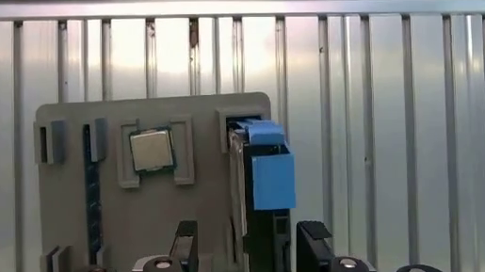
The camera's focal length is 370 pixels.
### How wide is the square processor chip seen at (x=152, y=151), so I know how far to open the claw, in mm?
That'd be about 34 mm.

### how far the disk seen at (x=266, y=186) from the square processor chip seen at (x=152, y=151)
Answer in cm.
Approximately 15.9 cm.

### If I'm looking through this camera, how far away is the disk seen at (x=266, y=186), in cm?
It's 18.0 cm away.

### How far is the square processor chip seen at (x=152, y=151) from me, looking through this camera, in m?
0.317 m.

